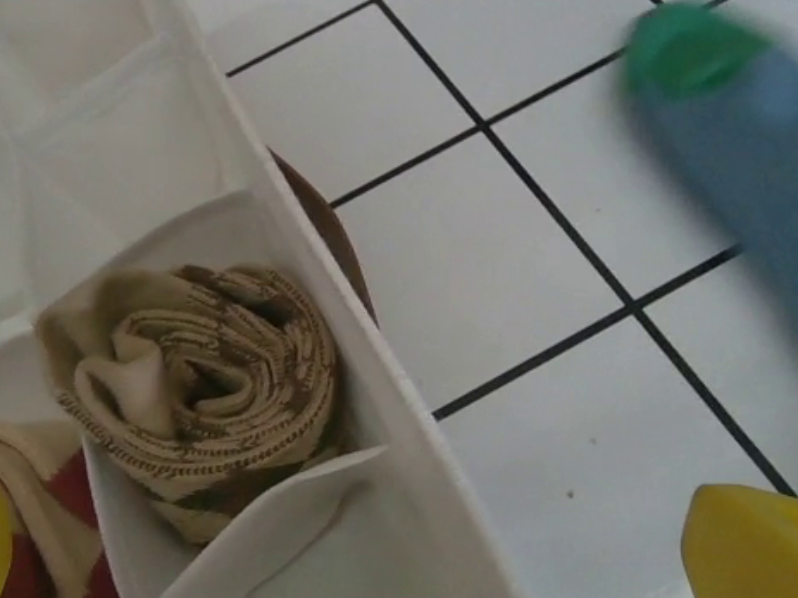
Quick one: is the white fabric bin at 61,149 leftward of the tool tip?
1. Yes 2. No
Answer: 1
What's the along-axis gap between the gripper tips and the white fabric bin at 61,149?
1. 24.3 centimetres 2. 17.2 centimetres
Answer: 2
